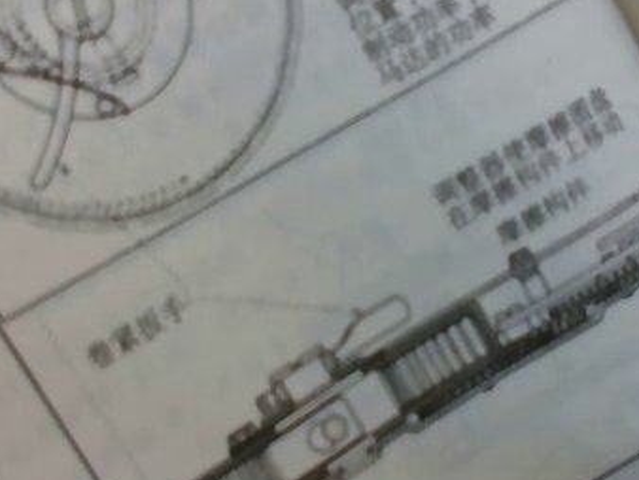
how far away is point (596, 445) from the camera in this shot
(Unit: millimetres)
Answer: 106mm
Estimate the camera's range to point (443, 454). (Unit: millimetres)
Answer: 101mm
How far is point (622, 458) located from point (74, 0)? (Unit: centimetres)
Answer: 6.4cm
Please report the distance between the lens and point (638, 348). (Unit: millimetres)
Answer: 108mm
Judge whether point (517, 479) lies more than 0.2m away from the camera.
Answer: No
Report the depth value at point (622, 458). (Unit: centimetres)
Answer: 10.7cm
